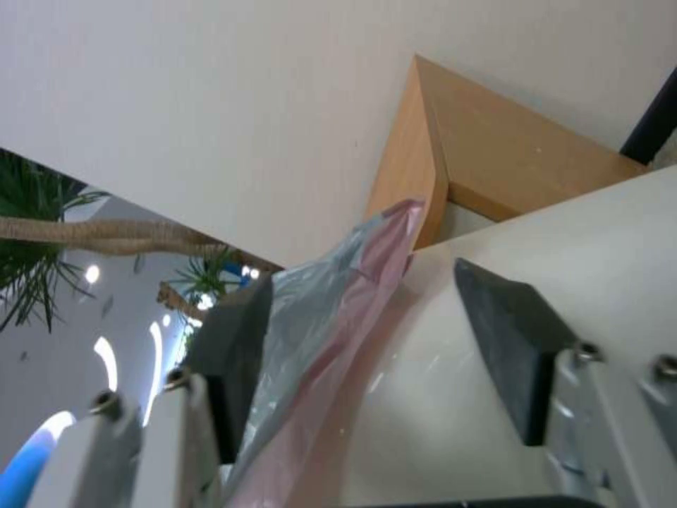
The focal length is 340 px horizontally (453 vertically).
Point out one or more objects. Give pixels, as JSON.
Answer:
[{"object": "bin wall", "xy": [437, 395]}]

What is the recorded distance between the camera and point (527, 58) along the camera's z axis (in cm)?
55.2

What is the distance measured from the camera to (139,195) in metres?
0.751

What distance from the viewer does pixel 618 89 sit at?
1.824 ft

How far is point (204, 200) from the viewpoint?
2.428 ft

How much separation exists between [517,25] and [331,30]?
0.293 m

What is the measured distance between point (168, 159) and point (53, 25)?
0.247 meters

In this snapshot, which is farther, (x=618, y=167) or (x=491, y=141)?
(x=618, y=167)

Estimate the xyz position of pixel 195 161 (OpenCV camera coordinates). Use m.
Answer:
(-0.293, -0.145, 0.703)

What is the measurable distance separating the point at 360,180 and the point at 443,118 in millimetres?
312

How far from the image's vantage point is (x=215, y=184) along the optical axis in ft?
2.366

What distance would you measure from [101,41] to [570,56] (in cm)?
80.3

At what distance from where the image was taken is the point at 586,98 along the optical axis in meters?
0.566

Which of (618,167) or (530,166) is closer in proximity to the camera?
(530,166)

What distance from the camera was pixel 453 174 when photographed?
0.942 feet

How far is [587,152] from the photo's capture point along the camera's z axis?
504mm

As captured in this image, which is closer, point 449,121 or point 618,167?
point 449,121

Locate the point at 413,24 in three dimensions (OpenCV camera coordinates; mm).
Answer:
(119, -279, 551)
